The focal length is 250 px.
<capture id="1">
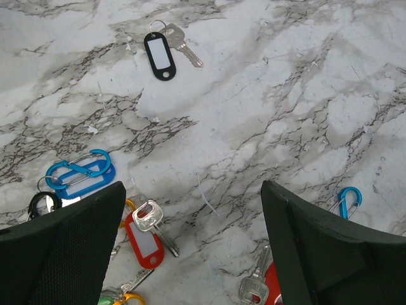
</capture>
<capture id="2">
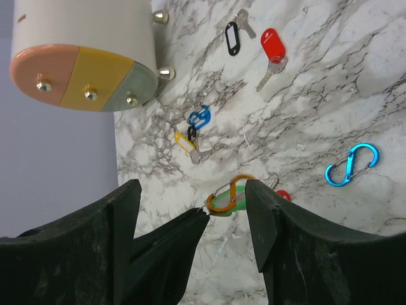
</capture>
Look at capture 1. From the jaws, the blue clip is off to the right as seen in the photo.
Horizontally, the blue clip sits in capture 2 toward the right.
